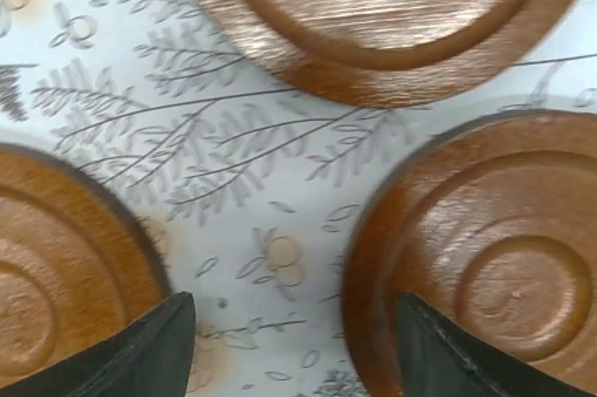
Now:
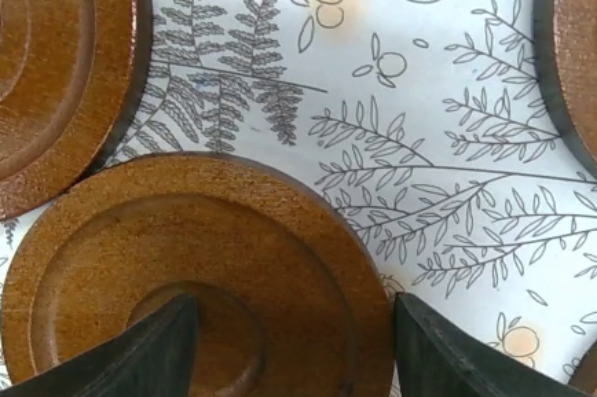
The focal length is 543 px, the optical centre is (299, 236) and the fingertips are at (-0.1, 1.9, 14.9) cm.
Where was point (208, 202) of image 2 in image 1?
out of view
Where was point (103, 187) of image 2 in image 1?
out of view
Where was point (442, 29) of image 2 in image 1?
out of view
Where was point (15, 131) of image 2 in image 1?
out of view
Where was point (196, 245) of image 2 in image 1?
out of view
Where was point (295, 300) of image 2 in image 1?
[61, 256]
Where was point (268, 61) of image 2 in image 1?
out of view
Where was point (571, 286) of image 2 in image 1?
[308, 189]
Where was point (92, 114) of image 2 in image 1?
out of view
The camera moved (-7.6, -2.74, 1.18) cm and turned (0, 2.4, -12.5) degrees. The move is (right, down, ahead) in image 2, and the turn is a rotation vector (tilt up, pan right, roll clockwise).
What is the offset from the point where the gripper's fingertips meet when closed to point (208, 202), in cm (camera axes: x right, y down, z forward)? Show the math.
Match in image 1: out of view, so can't triangulate
Depth by eye ≈ 13.8 cm
Right of the camera = (x − centre x) × depth / focal length = (208 − 299) × 13.8 / 543 = -2.3 cm
Down from the camera = (y − centre y) × depth / focal length = (202 − 236) × 13.8 / 543 = -0.9 cm
Offset = (right, down, depth) − fingertips = (-2.3, -0.9, 13.8) − (-0.1, 1.9, 14.9) = (-2.2, -2.8, -1.1) cm
If I closed now, would that point be between the fingertips? no
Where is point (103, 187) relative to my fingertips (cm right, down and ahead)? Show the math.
Match in image 1: out of view, so can't triangulate
Depth by eye ≈ 13.7 cm
Right of the camera = (x − centre x) × depth / focal length = (103 − 299) × 13.7 / 543 = -4.9 cm
Down from the camera = (y − centre y) × depth / focal length = (187 − 236) × 13.7 / 543 = -1.2 cm
Offset = (right, down, depth) − fingertips = (-4.9, -1.2, 13.7) − (-0.1, 1.9, 14.9) = (-4.8, -3.1, -1.2) cm
If I closed now, would that point be between the fingertips? no
